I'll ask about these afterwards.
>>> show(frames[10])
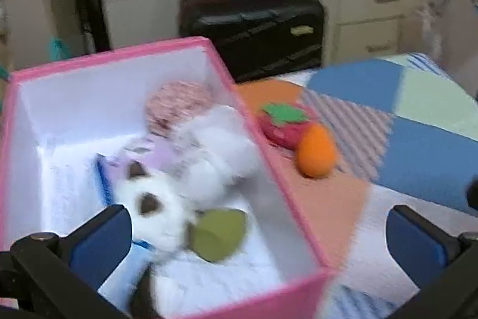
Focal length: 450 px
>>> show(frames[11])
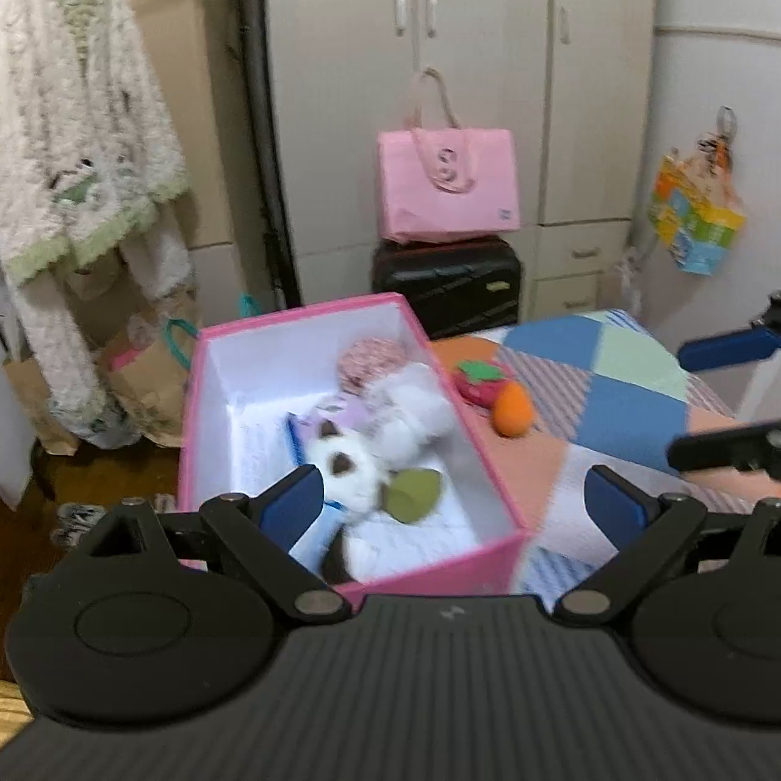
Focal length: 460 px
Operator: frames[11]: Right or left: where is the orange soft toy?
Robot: right
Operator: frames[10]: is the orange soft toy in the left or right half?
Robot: right
